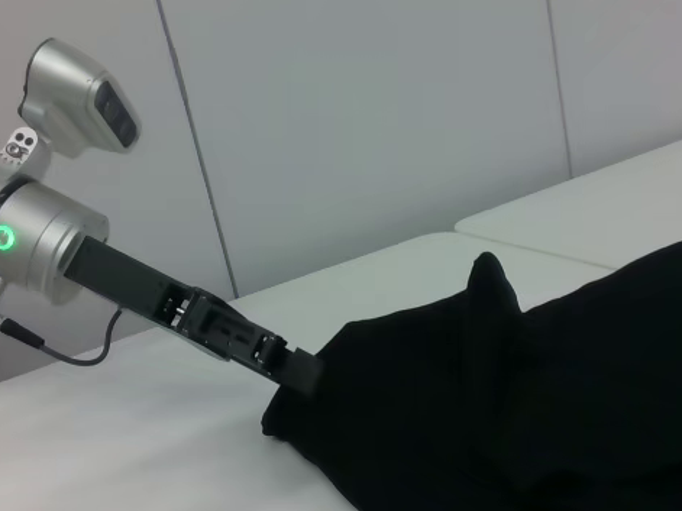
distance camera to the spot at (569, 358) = 20.8 in
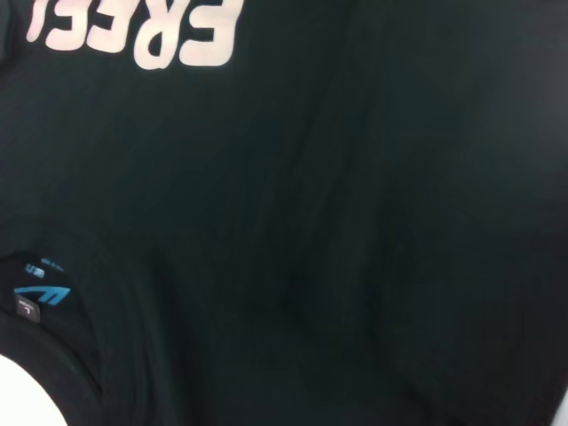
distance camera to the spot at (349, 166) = 9.2 in
